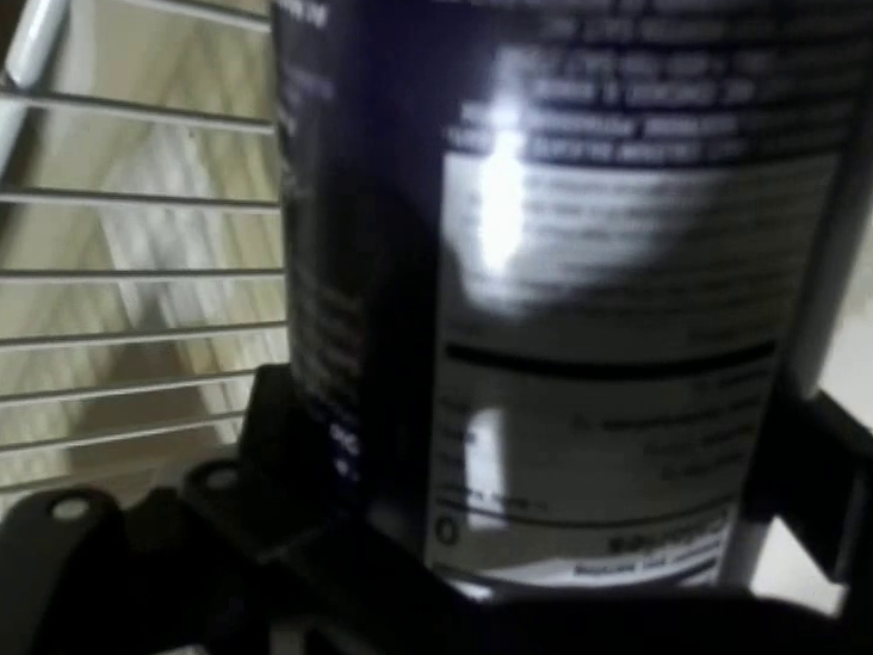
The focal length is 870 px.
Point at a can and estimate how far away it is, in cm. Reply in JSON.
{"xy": [598, 34], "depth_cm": 8.3}
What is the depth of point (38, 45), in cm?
15.7
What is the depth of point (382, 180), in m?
0.10
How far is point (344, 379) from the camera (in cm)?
11.5
